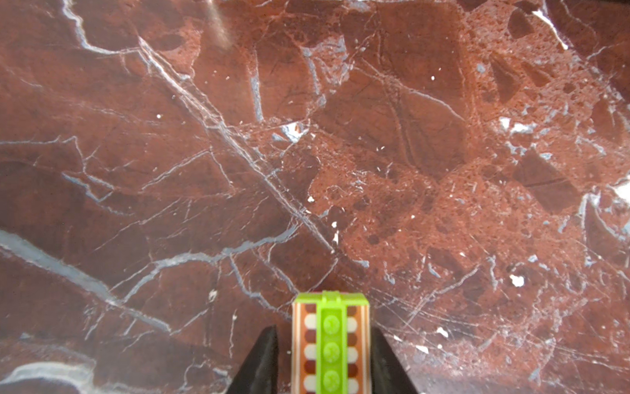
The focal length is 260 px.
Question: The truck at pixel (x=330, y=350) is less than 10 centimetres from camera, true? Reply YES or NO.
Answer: YES

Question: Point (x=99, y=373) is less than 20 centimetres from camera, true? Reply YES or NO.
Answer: YES

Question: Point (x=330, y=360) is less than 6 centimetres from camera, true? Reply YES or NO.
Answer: NO

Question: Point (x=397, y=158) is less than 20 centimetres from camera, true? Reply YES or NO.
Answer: YES

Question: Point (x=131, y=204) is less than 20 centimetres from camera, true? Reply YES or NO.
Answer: YES

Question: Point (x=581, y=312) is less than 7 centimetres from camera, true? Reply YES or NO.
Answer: NO

